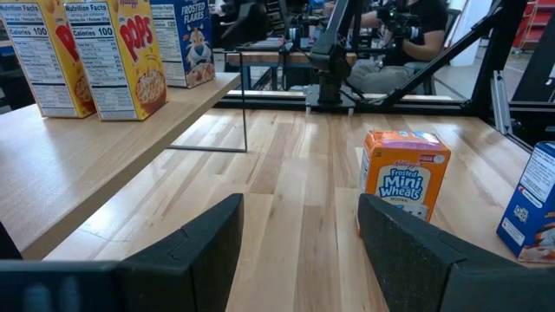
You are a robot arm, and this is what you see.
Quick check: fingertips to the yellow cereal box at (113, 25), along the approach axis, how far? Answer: 15.3 centimeters.
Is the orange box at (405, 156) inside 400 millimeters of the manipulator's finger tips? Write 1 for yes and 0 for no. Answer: 1
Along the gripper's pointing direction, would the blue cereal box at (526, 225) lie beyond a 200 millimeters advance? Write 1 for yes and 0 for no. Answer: 0
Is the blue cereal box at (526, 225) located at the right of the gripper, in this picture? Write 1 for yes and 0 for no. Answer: 1
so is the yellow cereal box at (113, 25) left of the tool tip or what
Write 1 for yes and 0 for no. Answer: 1
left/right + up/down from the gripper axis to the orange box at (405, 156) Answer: Right by 11.4 centimeters, down by 3.7 centimeters.
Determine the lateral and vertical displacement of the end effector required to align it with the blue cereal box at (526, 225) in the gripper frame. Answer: Right by 24.4 centimeters, down by 10.8 centimeters.
